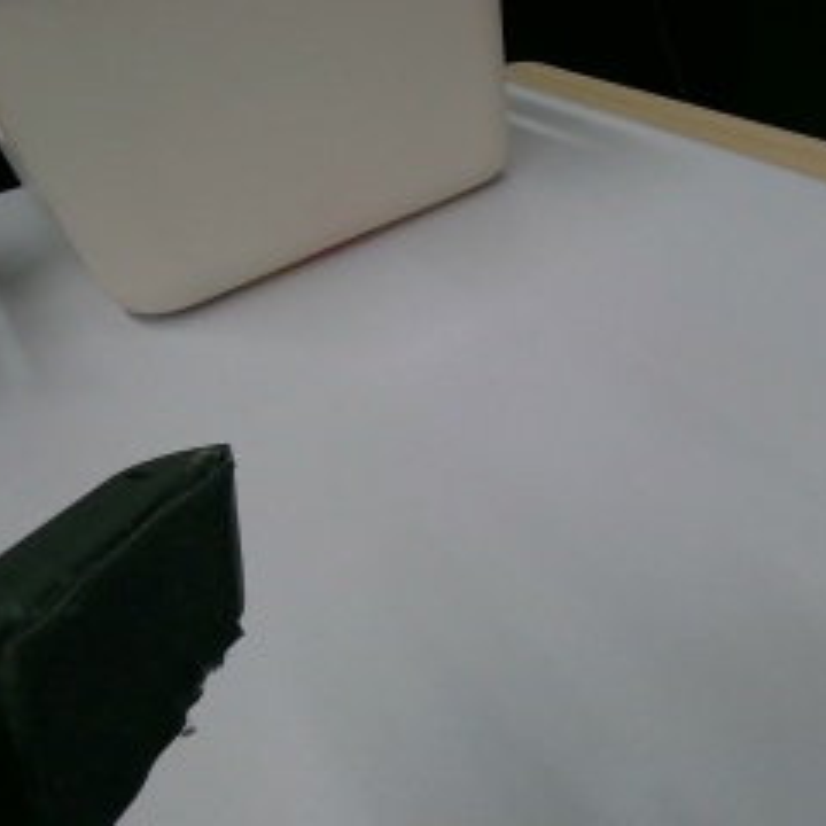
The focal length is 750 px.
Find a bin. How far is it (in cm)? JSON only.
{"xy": [232, 122], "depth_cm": 33.3}
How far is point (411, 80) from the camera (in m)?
0.379
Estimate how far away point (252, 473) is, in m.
0.279
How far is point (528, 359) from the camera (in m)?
0.319
